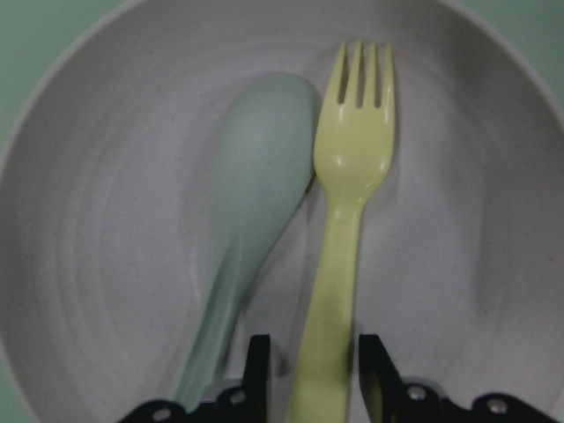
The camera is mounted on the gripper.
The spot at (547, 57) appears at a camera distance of 6 inches.
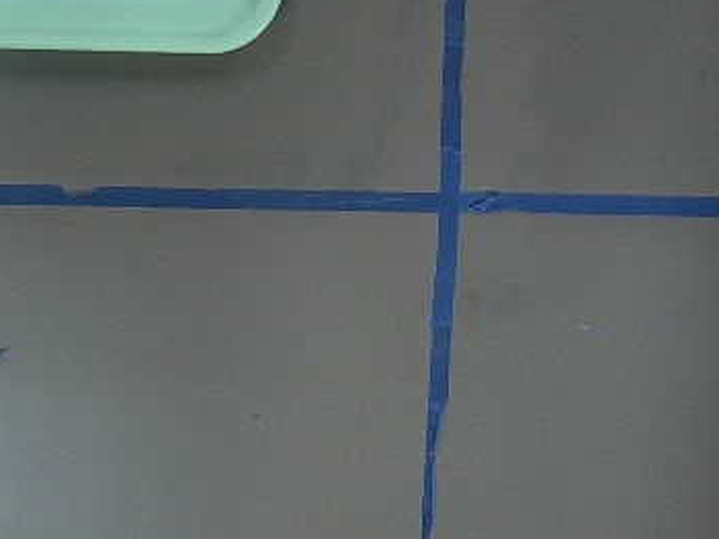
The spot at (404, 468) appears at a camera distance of 19 inches.
